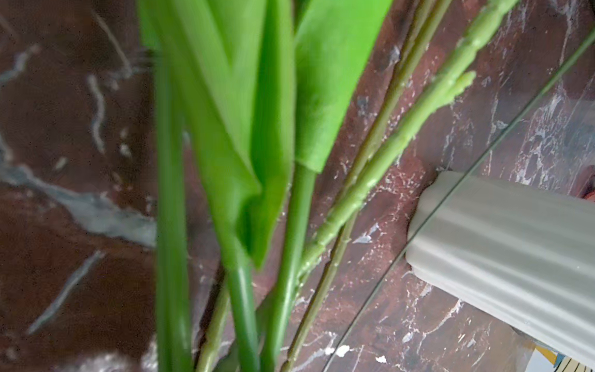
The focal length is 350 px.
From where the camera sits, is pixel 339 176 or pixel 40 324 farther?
pixel 339 176

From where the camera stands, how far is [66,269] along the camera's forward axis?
71mm

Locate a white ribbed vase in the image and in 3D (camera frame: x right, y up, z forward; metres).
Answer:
(567, 272), at (0.095, -0.029, 0.136)

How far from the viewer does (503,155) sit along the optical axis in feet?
0.816

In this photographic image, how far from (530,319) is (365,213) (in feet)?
0.248

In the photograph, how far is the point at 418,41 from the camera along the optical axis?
0.425 ft

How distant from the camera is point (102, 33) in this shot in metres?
0.065

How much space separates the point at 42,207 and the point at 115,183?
0.015 metres

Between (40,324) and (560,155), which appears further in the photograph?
(560,155)

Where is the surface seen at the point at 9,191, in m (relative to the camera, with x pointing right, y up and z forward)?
(-0.055, -0.001, 0.060)

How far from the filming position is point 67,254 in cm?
7.1

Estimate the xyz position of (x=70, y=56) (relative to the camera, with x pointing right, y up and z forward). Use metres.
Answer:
(-0.043, 0.023, 0.062)

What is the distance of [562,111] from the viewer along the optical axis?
0.316 meters

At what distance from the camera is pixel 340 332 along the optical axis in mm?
167

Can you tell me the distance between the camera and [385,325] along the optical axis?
199 mm

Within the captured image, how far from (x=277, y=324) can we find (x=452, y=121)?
140 millimetres

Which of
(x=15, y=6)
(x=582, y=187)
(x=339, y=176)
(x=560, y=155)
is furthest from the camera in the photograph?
(x=582, y=187)
